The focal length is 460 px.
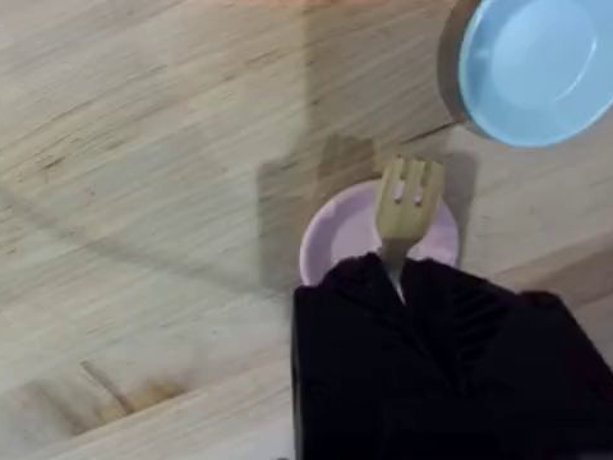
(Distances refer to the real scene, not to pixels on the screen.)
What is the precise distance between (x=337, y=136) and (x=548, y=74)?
0.318 ft

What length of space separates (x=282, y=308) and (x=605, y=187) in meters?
0.178

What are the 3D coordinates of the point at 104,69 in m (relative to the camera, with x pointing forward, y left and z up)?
(0.191, 0.084, 0.067)

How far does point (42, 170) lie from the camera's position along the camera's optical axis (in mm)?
204

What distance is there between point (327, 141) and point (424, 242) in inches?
2.82

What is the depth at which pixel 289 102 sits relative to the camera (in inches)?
8.13

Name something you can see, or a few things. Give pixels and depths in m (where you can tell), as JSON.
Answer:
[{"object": "fork", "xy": [408, 202]}, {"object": "pink plate", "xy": [331, 237], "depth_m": 0.230}]

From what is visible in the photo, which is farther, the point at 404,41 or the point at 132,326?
the point at 132,326

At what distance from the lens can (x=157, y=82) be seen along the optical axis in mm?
196

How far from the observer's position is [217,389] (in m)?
0.267

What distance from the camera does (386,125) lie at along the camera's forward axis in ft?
0.710

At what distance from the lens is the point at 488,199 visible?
239 millimetres

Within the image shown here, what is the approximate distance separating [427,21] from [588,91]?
0.081 meters

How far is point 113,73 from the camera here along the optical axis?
19.2 centimetres

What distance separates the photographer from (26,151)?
19.9 cm

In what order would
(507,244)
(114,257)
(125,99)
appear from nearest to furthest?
(125,99) < (114,257) < (507,244)

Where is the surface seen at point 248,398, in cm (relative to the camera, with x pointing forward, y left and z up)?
(27.3, 3.5, -9.9)

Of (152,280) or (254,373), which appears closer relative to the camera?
(152,280)
